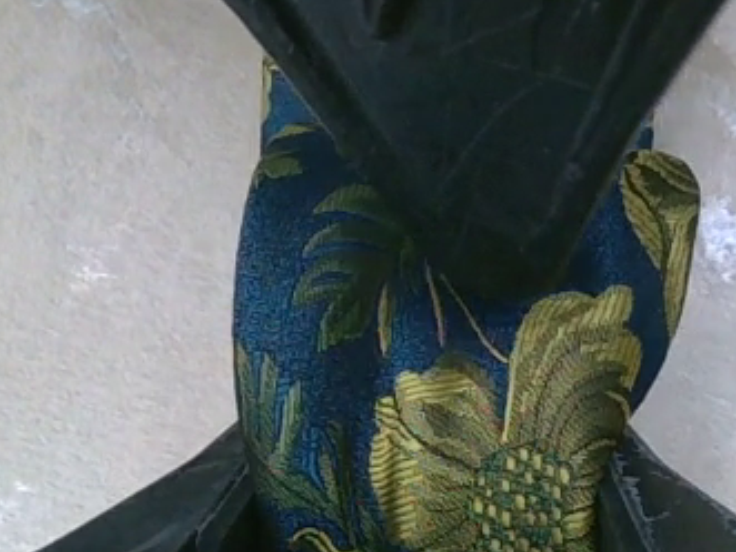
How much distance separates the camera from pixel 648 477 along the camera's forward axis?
0.327 ft

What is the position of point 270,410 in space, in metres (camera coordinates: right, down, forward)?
(-0.010, 0.014, 0.106)

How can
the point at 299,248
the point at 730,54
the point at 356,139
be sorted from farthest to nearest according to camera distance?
the point at 730,54, the point at 299,248, the point at 356,139

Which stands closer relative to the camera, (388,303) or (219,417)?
(388,303)

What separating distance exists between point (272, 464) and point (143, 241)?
8.2 centimetres

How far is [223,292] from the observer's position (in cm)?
17.3

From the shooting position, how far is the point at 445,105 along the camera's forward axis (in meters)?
0.083

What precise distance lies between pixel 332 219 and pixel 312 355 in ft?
0.052

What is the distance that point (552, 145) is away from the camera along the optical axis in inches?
3.22

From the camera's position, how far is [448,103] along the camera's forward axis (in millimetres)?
82

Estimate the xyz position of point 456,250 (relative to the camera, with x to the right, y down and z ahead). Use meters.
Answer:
(0.009, -0.003, 0.096)

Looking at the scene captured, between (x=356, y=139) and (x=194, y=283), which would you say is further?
(x=194, y=283)

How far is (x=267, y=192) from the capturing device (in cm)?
11.5

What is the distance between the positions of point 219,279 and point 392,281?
7.1cm

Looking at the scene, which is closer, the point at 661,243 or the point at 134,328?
the point at 661,243

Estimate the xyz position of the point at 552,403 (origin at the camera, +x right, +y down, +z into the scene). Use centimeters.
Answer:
(2.0, 1.4, 10.3)

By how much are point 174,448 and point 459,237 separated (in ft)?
0.308

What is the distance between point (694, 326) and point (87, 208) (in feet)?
0.360

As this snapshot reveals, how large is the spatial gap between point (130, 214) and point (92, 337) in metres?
0.022

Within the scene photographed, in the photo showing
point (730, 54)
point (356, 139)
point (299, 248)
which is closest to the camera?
point (356, 139)

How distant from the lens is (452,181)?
0.292 feet

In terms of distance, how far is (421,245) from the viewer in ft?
0.324

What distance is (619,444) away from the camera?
0.346 feet
